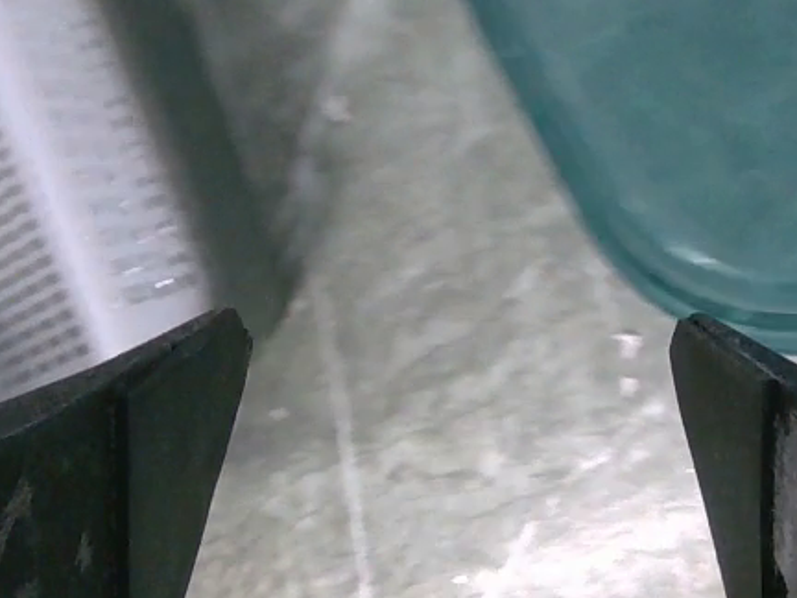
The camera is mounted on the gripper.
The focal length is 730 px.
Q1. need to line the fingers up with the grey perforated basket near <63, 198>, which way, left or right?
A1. left

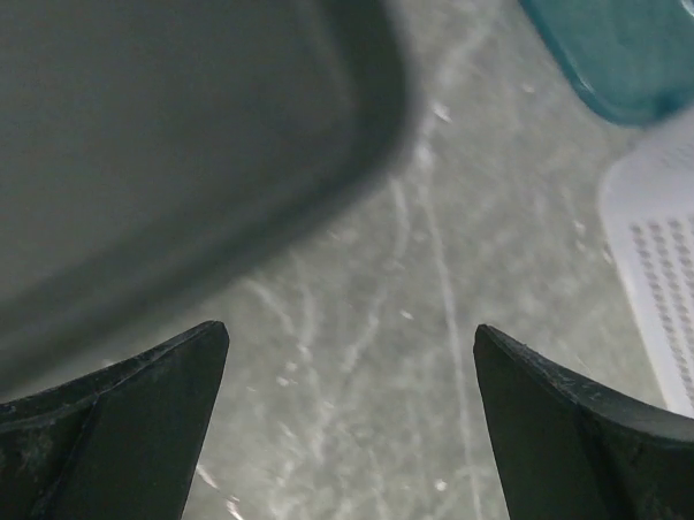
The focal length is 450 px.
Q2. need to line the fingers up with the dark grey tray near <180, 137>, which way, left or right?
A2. left

